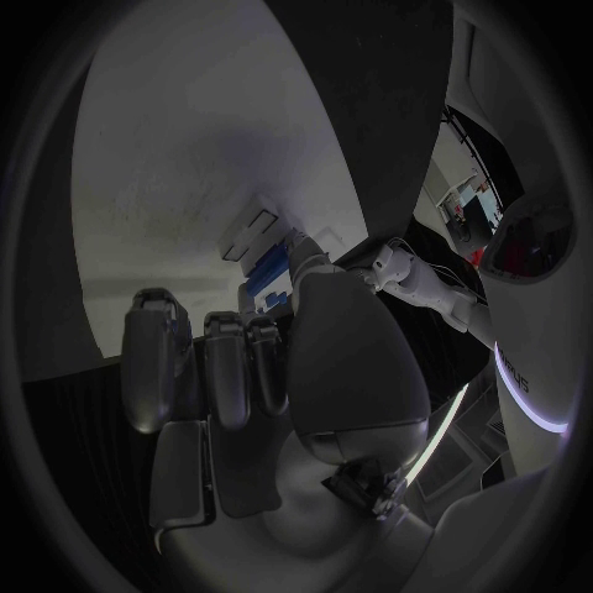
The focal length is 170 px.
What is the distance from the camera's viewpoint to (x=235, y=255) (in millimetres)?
141

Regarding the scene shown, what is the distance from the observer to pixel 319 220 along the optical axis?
0.18m

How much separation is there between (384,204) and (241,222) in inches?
8.76

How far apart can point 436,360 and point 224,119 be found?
5.293 feet

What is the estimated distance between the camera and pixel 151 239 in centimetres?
8.9

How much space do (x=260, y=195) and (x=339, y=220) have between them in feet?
0.41

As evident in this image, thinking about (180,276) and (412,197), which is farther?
(412,197)

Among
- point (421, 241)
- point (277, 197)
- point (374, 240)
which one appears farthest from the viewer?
point (421, 241)

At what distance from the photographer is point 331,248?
27.1cm

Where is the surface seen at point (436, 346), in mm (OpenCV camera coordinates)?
(1184, 326, 1035)

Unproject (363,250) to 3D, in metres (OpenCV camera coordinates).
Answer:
(0.184, -0.096, 0.397)

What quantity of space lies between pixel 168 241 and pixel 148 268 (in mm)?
31

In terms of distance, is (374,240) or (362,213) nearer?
(362,213)

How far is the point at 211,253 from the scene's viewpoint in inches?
5.55

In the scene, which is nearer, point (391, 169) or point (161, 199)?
point (161, 199)

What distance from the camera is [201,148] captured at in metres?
0.07

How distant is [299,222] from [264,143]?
0.09 metres

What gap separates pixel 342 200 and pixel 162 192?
0.17 m

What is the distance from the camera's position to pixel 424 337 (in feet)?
3.60

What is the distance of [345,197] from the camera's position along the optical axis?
16.3 cm

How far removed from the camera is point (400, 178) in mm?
177

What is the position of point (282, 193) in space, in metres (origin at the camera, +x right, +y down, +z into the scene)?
(-0.007, -0.065, 0.121)

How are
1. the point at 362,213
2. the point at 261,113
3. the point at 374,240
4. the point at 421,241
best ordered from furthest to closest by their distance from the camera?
the point at 421,241, the point at 374,240, the point at 362,213, the point at 261,113
